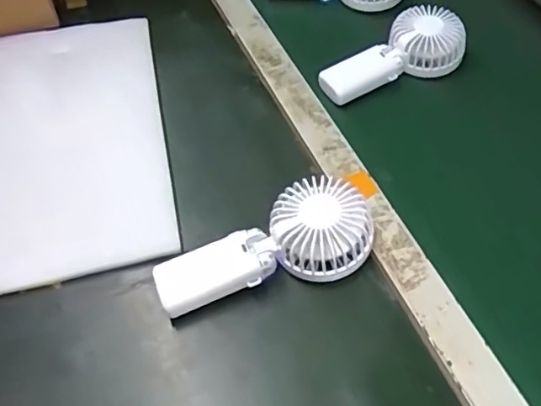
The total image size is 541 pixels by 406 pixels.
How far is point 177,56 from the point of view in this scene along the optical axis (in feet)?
2.132

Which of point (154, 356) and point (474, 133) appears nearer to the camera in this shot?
point (154, 356)

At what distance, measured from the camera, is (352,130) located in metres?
0.611

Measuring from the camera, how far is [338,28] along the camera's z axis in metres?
0.745

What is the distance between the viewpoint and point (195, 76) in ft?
2.091

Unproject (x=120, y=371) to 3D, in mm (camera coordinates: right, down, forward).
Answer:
(-110, 125, 444)

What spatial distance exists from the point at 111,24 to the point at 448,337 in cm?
49.6

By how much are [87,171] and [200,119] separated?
15.5 cm

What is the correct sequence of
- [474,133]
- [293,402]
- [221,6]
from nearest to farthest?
[293,402] → [474,133] → [221,6]

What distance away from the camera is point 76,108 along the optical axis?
66.1 centimetres

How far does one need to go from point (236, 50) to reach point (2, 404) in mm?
408

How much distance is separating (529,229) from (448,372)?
34.2 cm

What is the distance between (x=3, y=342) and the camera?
0.462 meters

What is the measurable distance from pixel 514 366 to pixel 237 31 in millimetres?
563

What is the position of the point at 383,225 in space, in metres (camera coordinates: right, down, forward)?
(0.103, 0.020, 0.498)

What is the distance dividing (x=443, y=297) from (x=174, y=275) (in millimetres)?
220

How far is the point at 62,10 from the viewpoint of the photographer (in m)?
0.689

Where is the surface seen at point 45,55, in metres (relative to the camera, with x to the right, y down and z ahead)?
(-0.245, -0.164, 0.637)

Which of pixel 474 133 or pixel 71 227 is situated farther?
pixel 71 227

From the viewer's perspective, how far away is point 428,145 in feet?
2.078

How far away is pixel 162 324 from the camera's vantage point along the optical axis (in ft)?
1.513

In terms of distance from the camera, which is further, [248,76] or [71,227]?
[71,227]

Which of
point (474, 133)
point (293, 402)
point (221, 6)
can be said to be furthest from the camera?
point (221, 6)
